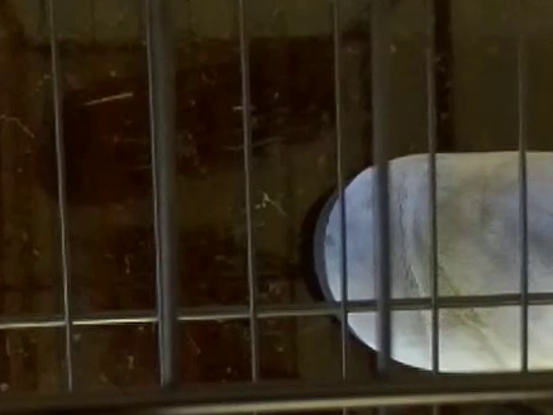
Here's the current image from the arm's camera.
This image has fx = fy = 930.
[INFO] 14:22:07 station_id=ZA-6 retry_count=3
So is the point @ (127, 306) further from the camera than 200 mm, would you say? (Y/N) Y.
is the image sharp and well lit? No, it's dim and rather soft, with much of the left side in deep shadow.
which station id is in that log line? The station id is ZA-6.
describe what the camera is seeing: Thin metal wires cross the view in front of a dark brownish surface, with a pale, round-ended object behind them on the right.
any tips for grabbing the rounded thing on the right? Reach around the wires, grip gently.
